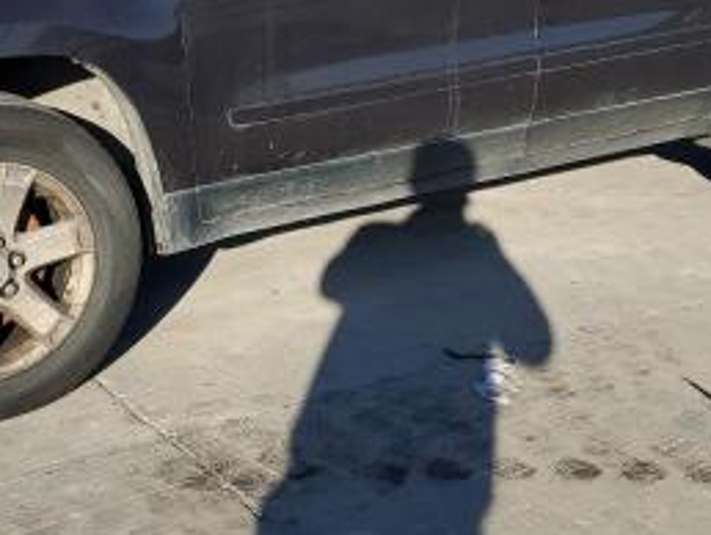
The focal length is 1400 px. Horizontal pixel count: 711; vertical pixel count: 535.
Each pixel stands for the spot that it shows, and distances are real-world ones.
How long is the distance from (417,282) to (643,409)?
1023mm

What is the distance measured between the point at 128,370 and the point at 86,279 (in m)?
0.39

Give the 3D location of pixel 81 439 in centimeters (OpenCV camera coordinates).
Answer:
(-68, 43, 347)

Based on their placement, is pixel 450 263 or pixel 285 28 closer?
pixel 285 28

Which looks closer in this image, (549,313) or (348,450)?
(348,450)

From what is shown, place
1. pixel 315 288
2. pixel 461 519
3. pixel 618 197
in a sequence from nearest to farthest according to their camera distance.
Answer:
1. pixel 461 519
2. pixel 315 288
3. pixel 618 197

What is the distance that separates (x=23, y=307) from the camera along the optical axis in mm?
3498

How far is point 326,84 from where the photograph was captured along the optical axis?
12.7 ft

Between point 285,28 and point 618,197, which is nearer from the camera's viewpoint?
point 285,28

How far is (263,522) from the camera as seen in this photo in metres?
3.11

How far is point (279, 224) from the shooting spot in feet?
13.1

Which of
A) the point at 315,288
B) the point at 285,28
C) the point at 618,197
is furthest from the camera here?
the point at 618,197

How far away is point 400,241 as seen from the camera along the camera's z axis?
493 centimetres

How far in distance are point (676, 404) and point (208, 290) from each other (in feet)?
4.92

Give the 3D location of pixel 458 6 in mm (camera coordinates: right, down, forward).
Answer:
(300, -755, 4064)

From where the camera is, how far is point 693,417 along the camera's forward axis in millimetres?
3686

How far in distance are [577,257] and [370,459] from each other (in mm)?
1699

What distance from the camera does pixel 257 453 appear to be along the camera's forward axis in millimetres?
3414

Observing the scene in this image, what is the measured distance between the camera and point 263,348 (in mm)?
4037

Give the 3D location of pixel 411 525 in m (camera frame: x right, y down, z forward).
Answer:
(0.12, 0.55, 3.11)

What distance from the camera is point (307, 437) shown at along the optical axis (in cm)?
350

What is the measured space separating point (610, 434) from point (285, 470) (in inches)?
32.3

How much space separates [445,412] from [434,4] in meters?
1.17
